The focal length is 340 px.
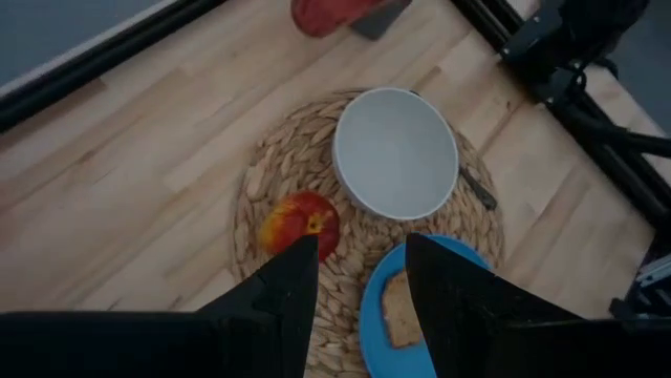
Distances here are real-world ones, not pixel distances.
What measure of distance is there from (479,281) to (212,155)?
1.208 ft

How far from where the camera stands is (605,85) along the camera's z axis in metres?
0.629

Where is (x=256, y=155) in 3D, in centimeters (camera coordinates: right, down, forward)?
(-9.5, -4.3, 39.8)

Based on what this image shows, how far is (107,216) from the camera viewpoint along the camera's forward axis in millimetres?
347

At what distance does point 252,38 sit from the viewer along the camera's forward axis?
17.18 inches

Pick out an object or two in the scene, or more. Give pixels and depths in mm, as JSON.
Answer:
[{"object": "apple", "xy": [301, 225], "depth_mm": 311}]

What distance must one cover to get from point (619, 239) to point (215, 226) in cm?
64.0

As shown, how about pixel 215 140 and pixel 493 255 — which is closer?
pixel 215 140

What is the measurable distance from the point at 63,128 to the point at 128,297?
18.9cm

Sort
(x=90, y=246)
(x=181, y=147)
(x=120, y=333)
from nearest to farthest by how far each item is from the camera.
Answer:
(x=120, y=333) → (x=90, y=246) → (x=181, y=147)

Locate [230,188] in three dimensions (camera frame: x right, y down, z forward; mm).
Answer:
(-123, -4, 389)

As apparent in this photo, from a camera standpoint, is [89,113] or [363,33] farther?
[363,33]

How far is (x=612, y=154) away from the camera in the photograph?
1.903 feet

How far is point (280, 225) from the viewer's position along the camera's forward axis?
0.312 metres

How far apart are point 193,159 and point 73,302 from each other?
0.181m

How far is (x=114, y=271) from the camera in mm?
339

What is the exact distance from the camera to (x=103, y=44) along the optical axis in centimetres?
36.7

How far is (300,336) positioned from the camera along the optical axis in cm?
7.8
